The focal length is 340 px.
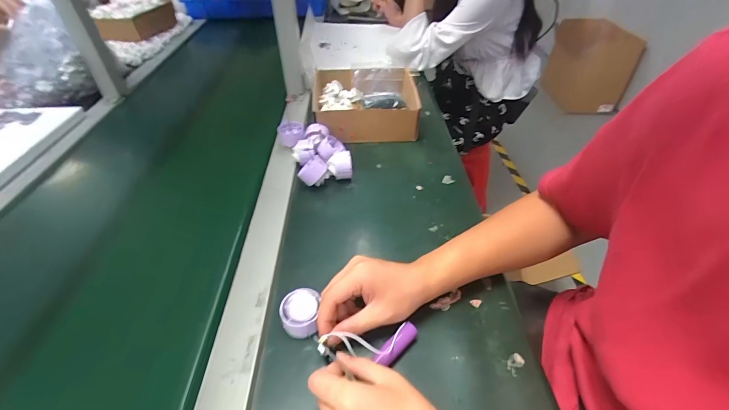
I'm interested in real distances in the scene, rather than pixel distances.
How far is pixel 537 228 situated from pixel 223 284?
0.44 meters

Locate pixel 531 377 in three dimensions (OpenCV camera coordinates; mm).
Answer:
(173, 179, 356)

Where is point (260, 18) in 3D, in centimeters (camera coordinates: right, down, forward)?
(-37.3, -66.7, 123.0)

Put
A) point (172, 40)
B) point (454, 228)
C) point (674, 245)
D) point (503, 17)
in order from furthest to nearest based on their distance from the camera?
1. point (172, 40)
2. point (503, 17)
3. point (454, 228)
4. point (674, 245)

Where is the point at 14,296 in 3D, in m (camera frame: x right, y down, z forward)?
(-0.702, 0.184, 0.690)

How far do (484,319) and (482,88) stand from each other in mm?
820

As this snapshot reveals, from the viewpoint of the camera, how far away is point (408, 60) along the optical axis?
2.937ft

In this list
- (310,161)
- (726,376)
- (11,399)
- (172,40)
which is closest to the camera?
(726,376)

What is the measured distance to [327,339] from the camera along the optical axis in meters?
0.35

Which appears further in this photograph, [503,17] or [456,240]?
[503,17]

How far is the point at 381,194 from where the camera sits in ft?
1.89

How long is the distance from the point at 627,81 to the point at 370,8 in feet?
5.65

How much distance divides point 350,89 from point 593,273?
72.3 cm

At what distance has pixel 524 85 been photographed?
1001 mm

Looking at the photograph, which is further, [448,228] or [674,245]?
[448,228]

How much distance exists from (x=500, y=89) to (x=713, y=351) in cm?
93.5

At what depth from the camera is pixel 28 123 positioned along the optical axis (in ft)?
2.23

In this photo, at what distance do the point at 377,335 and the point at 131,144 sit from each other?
80.9 centimetres

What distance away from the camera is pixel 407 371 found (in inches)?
14.06

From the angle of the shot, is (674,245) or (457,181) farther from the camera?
(457,181)

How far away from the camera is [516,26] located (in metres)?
0.90

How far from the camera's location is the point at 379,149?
25.80 inches

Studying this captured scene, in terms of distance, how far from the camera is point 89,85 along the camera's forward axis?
29.79 inches
